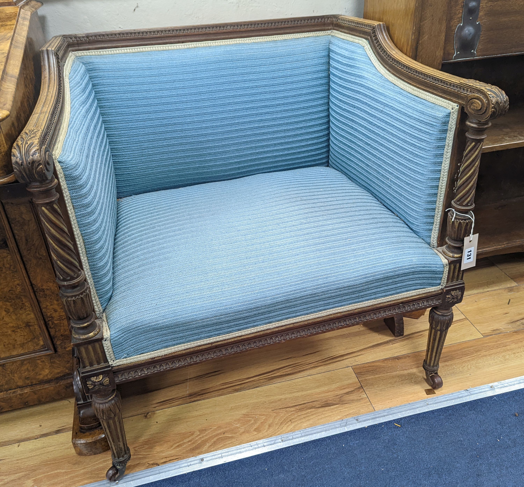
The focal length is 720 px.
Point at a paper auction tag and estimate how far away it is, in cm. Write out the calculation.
Location: (469, 252)
Edges: (466, 268), (475, 233)
Apparent span = sqrt((475 - 466)**2 + (268 - 233)**2) = 36 px
Physical span ~ 6.0 cm
Depth = focal length * physical span / apparent span = 720 * 6.0 / 36 = 120.0 cm
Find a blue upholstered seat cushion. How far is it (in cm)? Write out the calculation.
Location: (254, 256)
Edges: (113, 279), (419, 238)
Apparent span = sqrt((419 - 113)**2 + (279 - 238)**2) = 309 px
Physical span ~ 51.6 cm
Depth = focal length * physical span / apparent span = 720 * 51.6 / 309 = 120.2 cm
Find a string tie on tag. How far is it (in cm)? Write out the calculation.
Location: (466, 215)
Edges: (452, 208), (473, 228)
Apparent span = sqrt((473 - 452)**2 + (228 - 208)**2) = 29 px
Physical span ~ 4.7 cm
Depth = focal length * physical span / apparent span = 720 * 4.7 / 29 = 116.7 cm
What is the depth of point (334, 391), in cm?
139.3
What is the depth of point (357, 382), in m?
1.410
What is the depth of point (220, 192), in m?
1.387
